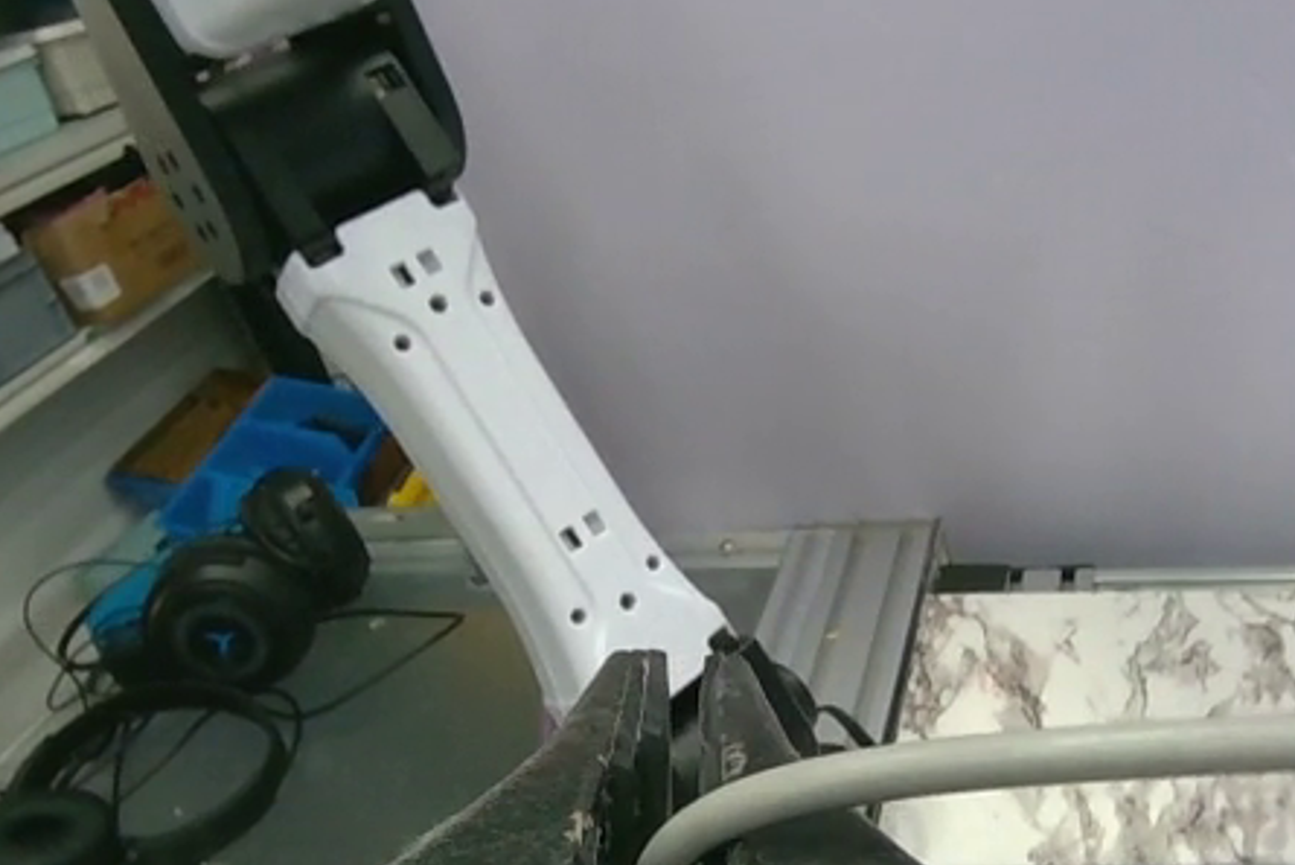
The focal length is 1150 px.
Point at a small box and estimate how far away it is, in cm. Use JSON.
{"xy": [120, 249], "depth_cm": 209.5}
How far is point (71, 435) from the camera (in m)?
2.458
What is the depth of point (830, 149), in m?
0.580
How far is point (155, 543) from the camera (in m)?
2.314
